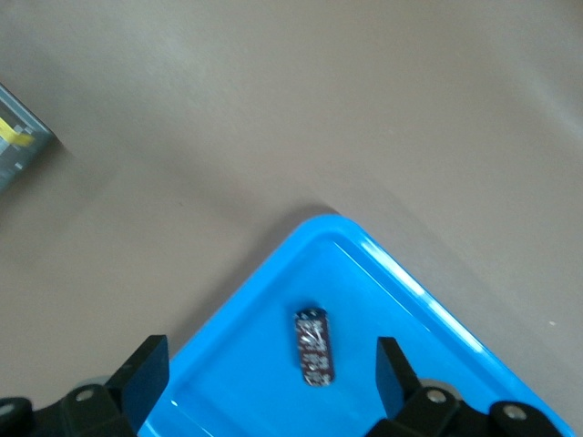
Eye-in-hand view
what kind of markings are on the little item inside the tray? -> pale markings on a dark, shiny wrapper
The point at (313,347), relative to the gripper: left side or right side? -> Right
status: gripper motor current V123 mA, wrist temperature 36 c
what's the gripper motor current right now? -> the gripper motor current is V123 mA.
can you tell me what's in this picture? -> a blue tray with a small dark shiny wrapped item in it sits on a plain greyish-beige surface, with black gripper fingers at the bottom and part of a grey object with a yellow strip at the left edge.
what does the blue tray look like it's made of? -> it looks like it's made of shiny plastic.
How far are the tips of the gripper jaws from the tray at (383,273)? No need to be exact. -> 15 cm
